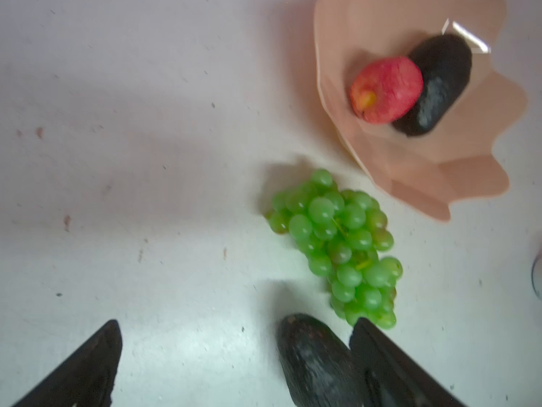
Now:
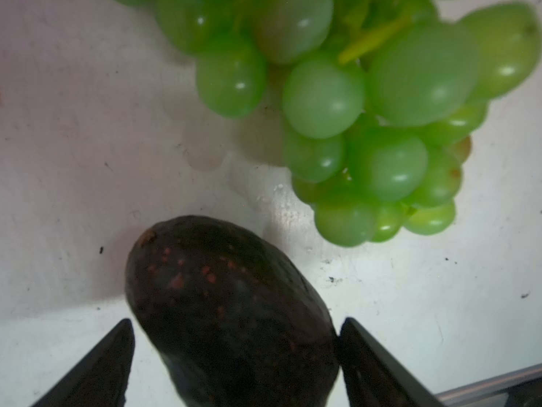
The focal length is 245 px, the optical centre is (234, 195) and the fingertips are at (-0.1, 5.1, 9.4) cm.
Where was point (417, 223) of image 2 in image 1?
[382, 323]
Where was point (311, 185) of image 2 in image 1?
[343, 302]
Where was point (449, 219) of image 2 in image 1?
[393, 322]
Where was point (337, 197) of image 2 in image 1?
[353, 308]
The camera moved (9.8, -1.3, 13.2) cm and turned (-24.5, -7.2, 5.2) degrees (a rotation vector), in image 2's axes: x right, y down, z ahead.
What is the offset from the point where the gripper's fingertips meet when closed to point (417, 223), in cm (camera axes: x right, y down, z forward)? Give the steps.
In image 1: (382, 323)
Lens distortion: small, but non-square pixels can throw off triangulation
Depth by eye ≈ 8.8 cm
Right of the camera = (x - centre x) * depth / focal length = (417 - 234) * 8.8 / 245 = 6.6 cm
Down from the camera = (y - centre y) * depth / focal length = (223 - 195) * 8.8 / 245 = 1.0 cm
Offset = (right, down, depth) - fingertips = (6.6, 1.0, 8.8) - (-0.1, 5.1, 9.4) = (6.7, -4.1, -0.6) cm
Between the fingers? no
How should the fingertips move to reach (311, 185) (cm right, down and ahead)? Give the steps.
In image 1: (343, 302)
Lens distortion: small
Corrected for the turn = (343, 302) rotated by (24.5, 7.2, -5.2) degrees = (376, 183)
Shift in x = 376 - 311 = 65 px
Pixels from centre = 376 - 234 = 142 px
Depth = (focal length * move right - pixels from centre * move ahead) / shift = (245 * 9.8 - 142 * 13.2) / 65 = (2401 - 1874.4) / 65 = 526.6 / 65 = 8.1 cm
Right of the camera = (x - centre x) * depth / focal length = (311 - 234) * 8.1 / 245 = 2.5 cm
Down from the camera = (y - centre y) * depth / focal length = (185 - 195) * 8.1 / 245 = -0.3 cm
Offset = (right, down, depth) - fingertips = (2.5, -0.3, 8.1) - (-0.1, 5.1, 9.4) = (2.6, -5.4, -1.3) cm
Between the fingers? no
